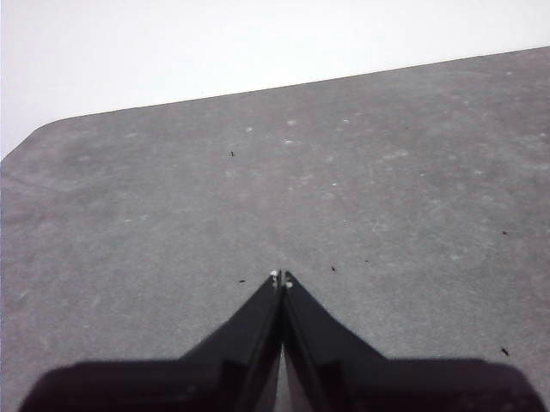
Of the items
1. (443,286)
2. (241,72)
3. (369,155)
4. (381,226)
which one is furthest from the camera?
(241,72)

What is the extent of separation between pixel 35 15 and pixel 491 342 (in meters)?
0.78

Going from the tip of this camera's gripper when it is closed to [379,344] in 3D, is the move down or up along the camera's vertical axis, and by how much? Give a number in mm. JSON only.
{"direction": "down", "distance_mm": 62}

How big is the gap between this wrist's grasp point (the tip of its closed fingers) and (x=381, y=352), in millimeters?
144

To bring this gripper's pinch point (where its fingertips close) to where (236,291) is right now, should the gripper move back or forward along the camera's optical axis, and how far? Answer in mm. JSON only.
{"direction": "forward", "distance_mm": 171}

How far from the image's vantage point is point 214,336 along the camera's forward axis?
89mm

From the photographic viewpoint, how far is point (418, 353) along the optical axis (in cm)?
24.2

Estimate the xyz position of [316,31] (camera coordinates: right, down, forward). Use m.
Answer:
(0.064, -0.322, 0.717)

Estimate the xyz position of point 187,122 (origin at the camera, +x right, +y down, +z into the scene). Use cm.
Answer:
(-15.5, -14.0, 64.6)

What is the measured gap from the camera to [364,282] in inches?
11.69

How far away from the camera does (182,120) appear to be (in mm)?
658

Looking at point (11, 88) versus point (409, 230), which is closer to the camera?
point (409, 230)

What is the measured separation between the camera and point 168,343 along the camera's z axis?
0.27m

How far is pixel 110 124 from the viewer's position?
2.239 ft

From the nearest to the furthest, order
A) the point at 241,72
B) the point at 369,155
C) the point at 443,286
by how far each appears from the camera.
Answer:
the point at 443,286 → the point at 369,155 → the point at 241,72

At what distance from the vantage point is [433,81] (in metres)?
0.69

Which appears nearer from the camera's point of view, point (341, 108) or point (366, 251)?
point (366, 251)

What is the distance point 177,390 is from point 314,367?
1.23 inches

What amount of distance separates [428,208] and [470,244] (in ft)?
0.19

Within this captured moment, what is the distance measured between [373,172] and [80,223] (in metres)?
0.32

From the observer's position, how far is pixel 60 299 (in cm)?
31.8

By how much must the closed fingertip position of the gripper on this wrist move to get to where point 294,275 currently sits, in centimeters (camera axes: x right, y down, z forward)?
(1.0, 2.8, 18.0)

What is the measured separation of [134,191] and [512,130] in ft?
1.54

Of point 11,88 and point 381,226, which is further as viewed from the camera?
point 11,88

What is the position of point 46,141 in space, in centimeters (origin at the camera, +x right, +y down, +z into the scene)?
(-38.6, -10.8, 64.6)

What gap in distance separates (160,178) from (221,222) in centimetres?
14.2

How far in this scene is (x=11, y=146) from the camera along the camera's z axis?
0.75 meters
